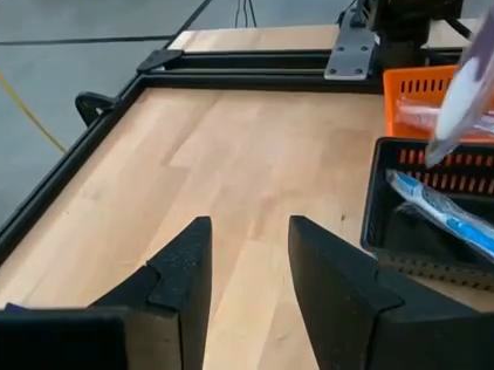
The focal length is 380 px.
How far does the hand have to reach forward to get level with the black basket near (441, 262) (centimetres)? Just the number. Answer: 12.1
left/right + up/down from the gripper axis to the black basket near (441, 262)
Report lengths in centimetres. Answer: right: 14.5; down: 9.5
